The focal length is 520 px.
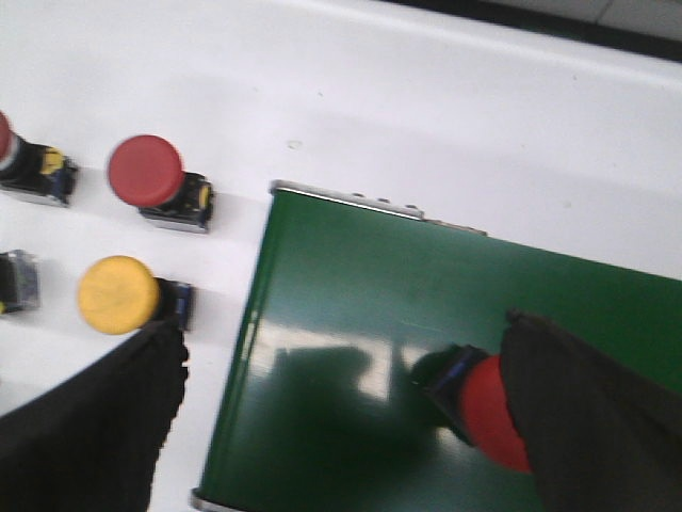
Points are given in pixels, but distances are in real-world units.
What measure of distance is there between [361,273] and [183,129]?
172mm

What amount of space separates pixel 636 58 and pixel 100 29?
37.0 cm

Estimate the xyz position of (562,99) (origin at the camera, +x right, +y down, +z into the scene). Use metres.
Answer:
(0.148, -0.090, 0.357)

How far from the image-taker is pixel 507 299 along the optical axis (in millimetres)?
256

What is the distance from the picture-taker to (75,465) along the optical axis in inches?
2.73

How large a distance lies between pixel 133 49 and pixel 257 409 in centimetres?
26.1

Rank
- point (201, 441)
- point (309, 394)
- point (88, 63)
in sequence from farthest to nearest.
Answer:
1. point (88, 63)
2. point (201, 441)
3. point (309, 394)

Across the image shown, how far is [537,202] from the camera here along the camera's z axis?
341mm

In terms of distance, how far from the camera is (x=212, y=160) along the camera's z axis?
34.6cm

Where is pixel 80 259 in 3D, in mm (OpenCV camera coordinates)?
(-163, 16, 330)

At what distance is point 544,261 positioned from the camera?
10.25 inches

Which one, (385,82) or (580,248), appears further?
(385,82)

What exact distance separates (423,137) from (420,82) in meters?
0.039

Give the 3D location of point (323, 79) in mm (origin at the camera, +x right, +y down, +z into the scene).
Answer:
(-13, -106, 360)

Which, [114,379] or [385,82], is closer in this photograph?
[114,379]

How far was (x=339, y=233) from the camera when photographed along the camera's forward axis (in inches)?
10.36

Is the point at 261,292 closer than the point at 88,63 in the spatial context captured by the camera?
Yes

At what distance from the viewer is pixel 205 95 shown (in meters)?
0.357

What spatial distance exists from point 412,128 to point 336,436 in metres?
0.204

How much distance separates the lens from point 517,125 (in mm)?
353

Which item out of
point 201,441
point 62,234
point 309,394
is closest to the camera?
point 309,394

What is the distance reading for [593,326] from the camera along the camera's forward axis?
0.253 metres

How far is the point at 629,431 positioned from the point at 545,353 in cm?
2.5
